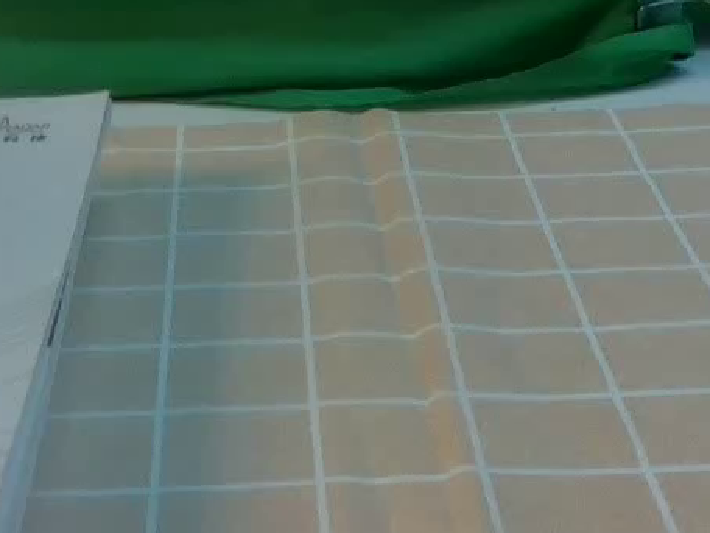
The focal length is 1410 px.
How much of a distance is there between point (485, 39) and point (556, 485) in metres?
0.234

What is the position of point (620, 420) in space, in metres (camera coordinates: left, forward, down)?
(-0.070, 0.373, 0.041)

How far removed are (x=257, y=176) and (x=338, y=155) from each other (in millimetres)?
32

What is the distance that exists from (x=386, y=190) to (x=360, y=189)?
0.035 feet

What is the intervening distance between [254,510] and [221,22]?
0.254m

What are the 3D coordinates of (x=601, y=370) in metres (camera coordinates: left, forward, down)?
(-0.069, 0.393, 0.029)

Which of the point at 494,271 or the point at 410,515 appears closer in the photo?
the point at 410,515

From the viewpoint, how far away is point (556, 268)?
443 millimetres

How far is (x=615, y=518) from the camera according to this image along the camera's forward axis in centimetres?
33.8

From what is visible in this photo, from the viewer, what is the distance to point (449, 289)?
1.416ft

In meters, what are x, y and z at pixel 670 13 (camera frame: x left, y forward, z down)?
(-0.116, 0.536, -0.093)

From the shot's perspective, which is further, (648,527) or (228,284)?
(228,284)

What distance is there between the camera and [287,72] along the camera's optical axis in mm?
546

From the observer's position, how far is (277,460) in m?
0.359

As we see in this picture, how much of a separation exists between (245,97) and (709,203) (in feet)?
0.594

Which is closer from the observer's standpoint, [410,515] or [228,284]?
[410,515]

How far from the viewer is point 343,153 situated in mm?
516

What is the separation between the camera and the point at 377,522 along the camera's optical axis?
33.7 centimetres

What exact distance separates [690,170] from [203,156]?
17.3cm

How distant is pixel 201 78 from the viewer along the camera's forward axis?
1.798 ft

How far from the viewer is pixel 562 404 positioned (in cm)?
38.0
